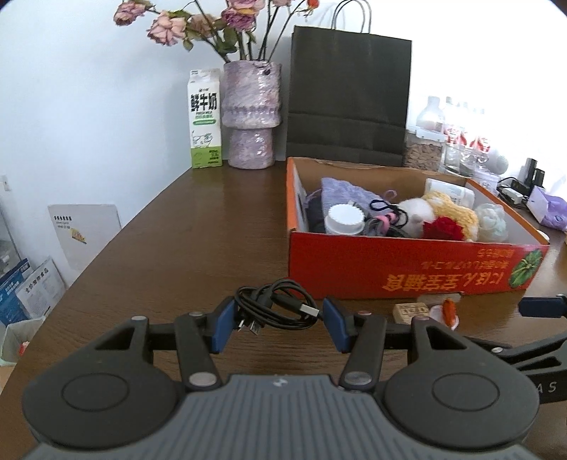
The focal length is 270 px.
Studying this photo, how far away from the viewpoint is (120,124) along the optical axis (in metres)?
0.630

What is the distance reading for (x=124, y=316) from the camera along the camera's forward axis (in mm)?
207

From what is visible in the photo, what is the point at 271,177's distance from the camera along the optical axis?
51.8 centimetres

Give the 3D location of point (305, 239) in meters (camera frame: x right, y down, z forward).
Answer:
(0.018, 0.002, 0.199)

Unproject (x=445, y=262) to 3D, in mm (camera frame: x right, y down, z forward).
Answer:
(149, 23, 206)

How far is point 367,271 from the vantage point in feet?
0.699

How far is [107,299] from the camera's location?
0.222 meters

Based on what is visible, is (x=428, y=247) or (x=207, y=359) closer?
(x=207, y=359)

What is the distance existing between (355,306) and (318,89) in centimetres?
44.0

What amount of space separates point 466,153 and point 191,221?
663 mm

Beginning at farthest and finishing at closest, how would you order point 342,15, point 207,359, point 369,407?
point 342,15
point 207,359
point 369,407

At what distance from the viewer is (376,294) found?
0.752ft

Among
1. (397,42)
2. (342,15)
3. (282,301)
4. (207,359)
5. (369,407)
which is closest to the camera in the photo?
(369,407)

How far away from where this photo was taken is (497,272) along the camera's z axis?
0.698 feet

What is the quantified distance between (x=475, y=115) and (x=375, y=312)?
2.160ft

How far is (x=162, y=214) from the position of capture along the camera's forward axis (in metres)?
0.380

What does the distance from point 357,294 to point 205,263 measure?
163mm

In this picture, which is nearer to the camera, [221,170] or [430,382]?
[430,382]

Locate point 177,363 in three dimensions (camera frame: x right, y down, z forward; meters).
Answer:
(-0.078, 0.095, 0.172)

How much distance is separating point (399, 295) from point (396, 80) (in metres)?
0.447

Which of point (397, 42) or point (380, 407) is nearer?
point (380, 407)

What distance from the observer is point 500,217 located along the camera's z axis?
27.2 centimetres

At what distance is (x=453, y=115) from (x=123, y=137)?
0.922m
